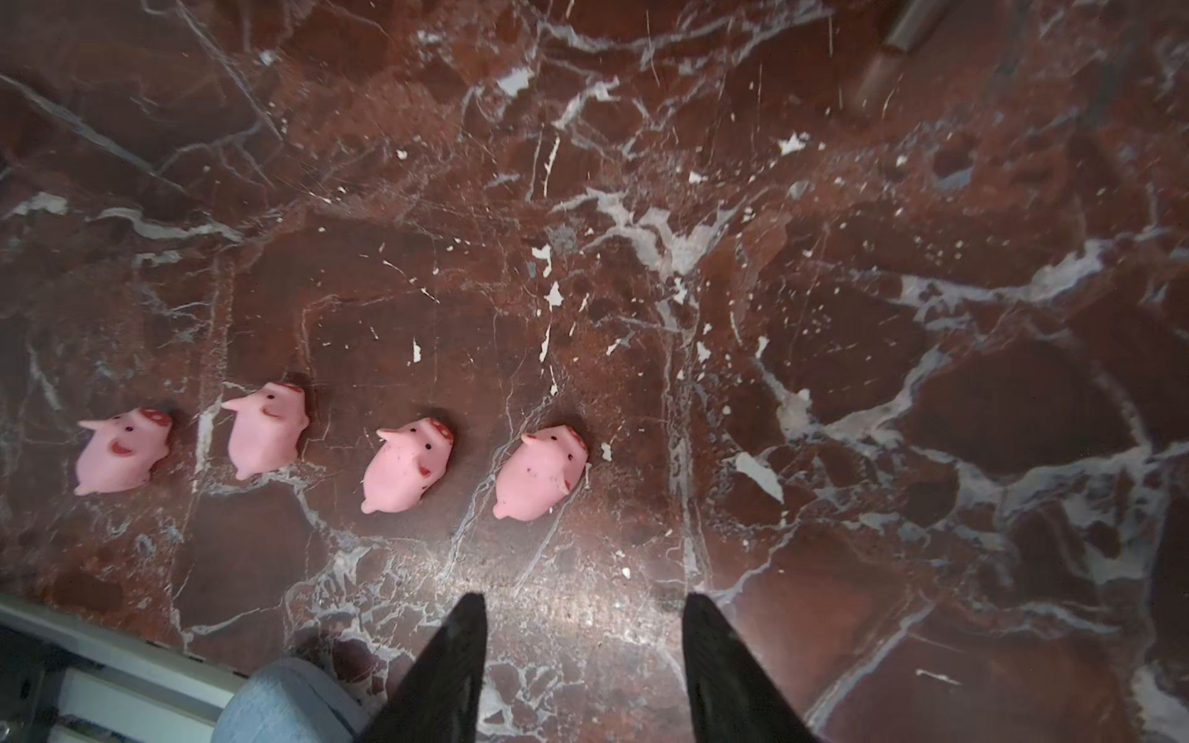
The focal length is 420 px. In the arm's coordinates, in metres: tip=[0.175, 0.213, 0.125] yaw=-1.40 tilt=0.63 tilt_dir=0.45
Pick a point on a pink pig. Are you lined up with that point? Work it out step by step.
Pink pig: pixel (126, 444)
Where the gripper would land if it went straight down: (621, 515)
Error right in the image ~ -0.271 m
Error up in the image ~ 0.034 m
Image right, in the arm's axes = (cos(yaw), sin(yaw)) = (cos(-1.40), sin(-1.40)) = (0.170, -0.985)
Image up, in the arm's axes = (-sin(yaw), cos(yaw)) = (0.985, 0.170)
Move = error right * image right + error up * image up = -0.271 * (0.170, -0.985) + 0.034 * (0.985, 0.170) = (-0.013, 0.273) m
Target = tip + move = (0.175, 0.213) + (-0.013, 0.273) = (0.162, 0.486) m
Length of the move = sqrt((-0.013)**2 + 0.273**2) = 0.273 m
Lined up (within 0.02 m)? 0.273 >= 0.02, so no
